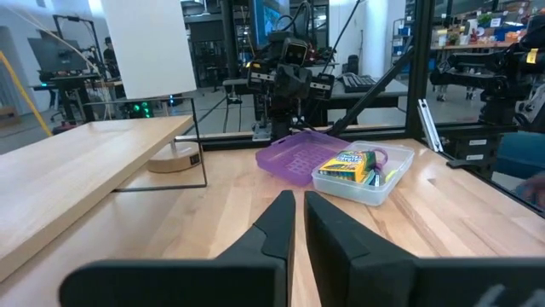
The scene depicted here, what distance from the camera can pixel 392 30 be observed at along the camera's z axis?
4.26 meters

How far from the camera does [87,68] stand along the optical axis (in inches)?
147.51

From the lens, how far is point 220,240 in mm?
390

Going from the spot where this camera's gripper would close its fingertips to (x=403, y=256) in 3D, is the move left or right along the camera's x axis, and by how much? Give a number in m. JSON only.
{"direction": "right", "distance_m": 0.017}

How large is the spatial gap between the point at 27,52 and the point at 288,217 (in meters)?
5.73

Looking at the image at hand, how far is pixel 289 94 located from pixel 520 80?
2.083ft

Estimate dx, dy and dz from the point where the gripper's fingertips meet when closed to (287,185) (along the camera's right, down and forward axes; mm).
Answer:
(15, 38, 429)

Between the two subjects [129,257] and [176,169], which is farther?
[176,169]

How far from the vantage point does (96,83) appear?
3.77m

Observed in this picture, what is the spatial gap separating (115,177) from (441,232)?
402mm

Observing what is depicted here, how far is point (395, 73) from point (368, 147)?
225 mm

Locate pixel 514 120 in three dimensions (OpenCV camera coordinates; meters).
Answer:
(0.661, -0.097, 0.751)

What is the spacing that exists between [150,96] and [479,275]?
636 millimetres

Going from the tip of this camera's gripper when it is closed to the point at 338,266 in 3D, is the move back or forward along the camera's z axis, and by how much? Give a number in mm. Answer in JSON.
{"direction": "back", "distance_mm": 43}

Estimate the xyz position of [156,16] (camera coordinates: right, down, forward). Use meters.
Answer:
(-0.240, -0.282, 0.554)

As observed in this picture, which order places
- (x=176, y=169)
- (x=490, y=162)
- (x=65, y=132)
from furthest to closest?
1. (x=490, y=162)
2. (x=176, y=169)
3. (x=65, y=132)

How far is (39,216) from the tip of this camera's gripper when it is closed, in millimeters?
201

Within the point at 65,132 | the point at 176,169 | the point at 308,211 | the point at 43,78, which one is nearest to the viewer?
the point at 308,211

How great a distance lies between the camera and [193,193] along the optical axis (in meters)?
0.54

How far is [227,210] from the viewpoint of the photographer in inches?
18.39

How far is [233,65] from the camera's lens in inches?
48.54

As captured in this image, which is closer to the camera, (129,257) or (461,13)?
(129,257)

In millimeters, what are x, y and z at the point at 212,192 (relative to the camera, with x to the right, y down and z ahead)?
(-120, 70, 534)

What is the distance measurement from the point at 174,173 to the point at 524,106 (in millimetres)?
937

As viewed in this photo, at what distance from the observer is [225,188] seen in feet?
1.79

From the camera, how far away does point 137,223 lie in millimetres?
448

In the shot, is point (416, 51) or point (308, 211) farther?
point (416, 51)
